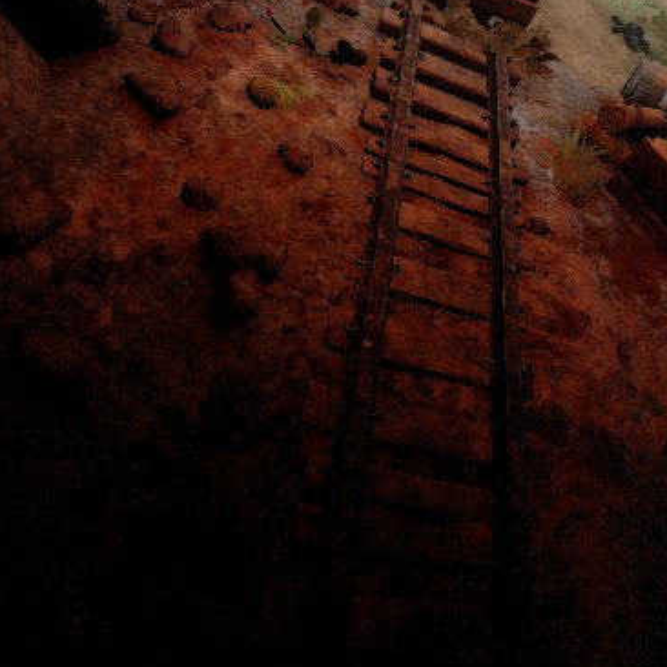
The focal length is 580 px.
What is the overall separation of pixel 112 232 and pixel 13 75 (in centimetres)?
79

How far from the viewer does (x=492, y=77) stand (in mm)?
4160

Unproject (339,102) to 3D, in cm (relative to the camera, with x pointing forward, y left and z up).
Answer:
(363, -5, 147)

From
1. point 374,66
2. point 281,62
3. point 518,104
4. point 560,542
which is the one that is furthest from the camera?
point 518,104

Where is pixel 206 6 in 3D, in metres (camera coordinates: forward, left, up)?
(3.76, 0.80, 2.12)

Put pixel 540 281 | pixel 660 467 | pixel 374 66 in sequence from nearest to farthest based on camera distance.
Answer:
pixel 660 467
pixel 540 281
pixel 374 66

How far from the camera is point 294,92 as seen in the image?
349 centimetres

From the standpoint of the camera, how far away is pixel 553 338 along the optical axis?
10.0 ft

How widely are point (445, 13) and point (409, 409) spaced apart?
341 cm

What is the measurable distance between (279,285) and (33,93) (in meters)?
1.37

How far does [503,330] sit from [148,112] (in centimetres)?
207

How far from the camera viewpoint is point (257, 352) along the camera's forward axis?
254 centimetres

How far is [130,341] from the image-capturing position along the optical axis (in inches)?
97.9

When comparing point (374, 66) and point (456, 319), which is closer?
point (456, 319)

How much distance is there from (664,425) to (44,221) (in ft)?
10.1

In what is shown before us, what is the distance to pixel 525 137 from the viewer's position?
4.10 m

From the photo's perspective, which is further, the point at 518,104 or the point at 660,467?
the point at 518,104

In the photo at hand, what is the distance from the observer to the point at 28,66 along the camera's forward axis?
2777mm

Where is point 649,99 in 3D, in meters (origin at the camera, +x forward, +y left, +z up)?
(4.59, -2.75, 2.03)

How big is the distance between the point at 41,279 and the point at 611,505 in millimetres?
2621

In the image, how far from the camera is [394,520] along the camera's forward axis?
7.72ft

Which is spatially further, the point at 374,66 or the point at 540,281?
the point at 374,66

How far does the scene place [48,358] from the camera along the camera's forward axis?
7.32ft
